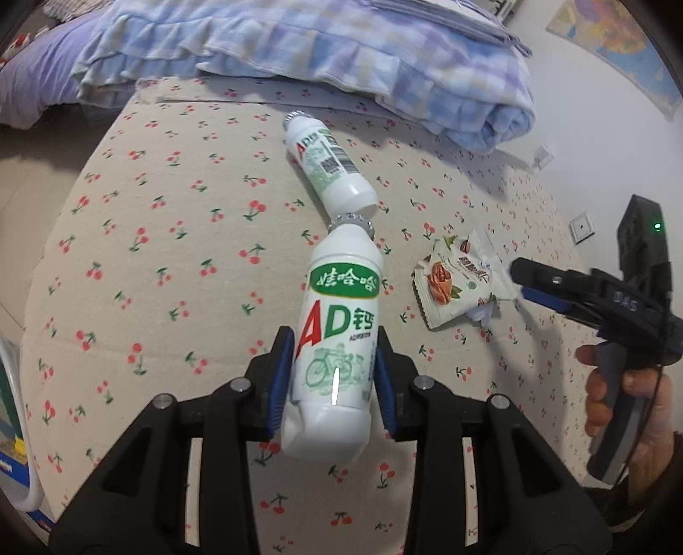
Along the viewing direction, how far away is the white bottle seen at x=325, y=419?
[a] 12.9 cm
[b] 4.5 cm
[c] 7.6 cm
c
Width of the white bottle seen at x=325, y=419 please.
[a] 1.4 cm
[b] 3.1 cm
b
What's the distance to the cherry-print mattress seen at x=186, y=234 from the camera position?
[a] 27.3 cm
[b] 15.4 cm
b
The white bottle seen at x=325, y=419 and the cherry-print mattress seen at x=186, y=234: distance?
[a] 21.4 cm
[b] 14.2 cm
b
